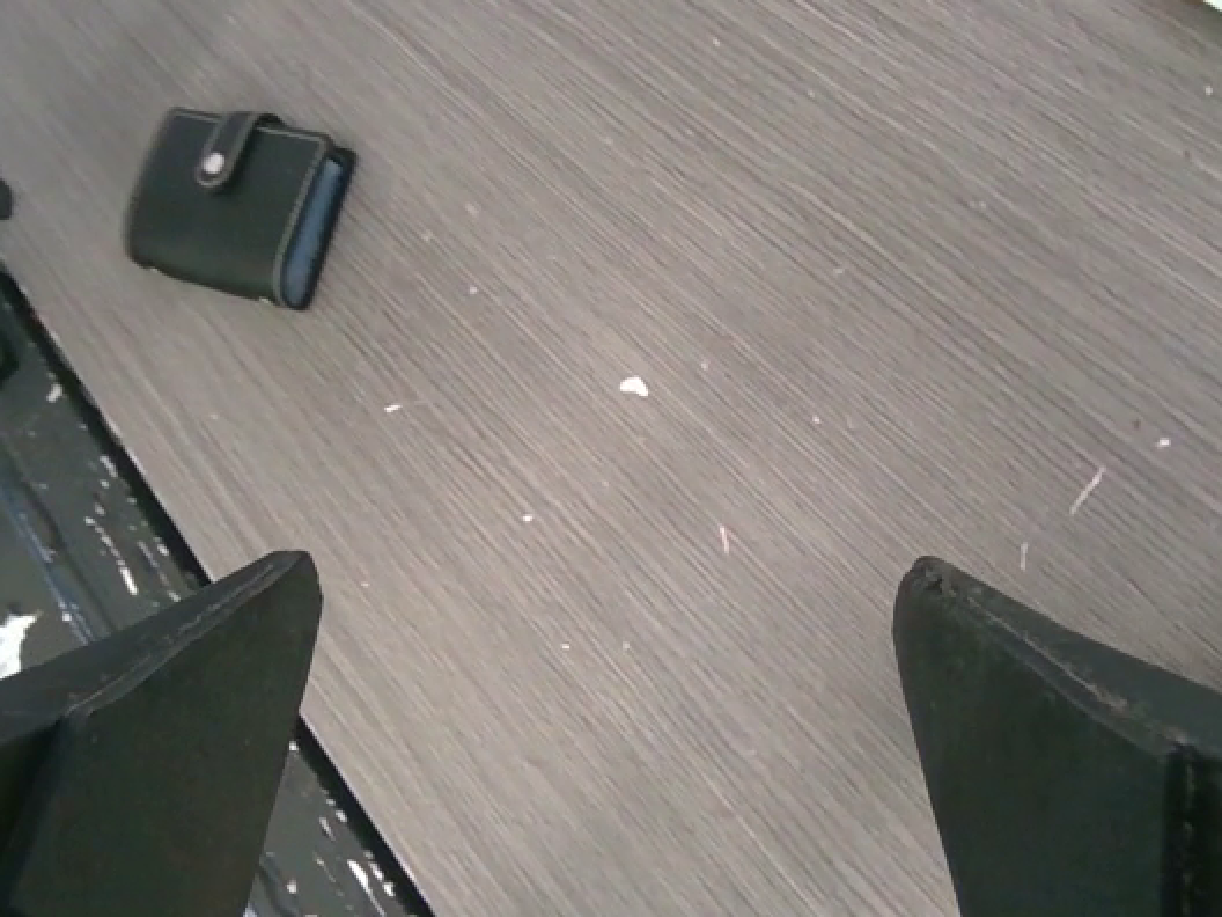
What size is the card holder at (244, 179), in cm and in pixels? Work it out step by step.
True span ≈ 7.9 cm
Edge pixels: (208, 288), (265, 114)
Apparent span = √((265 − 208)² + (288 − 114)²) = 183 px
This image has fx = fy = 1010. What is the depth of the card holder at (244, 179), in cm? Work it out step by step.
Distance = focal length × true span ÷ apparent span = 1010 × 7.9 ÷ 183 = 43.6 cm
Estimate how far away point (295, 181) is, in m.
0.42
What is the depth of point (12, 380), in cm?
50.4
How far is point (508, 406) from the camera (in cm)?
38.3
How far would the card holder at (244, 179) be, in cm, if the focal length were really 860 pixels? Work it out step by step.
Distance = focal length × true span ÷ apparent span = 860 × 7.9 ÷ 183 = 37.1 cm
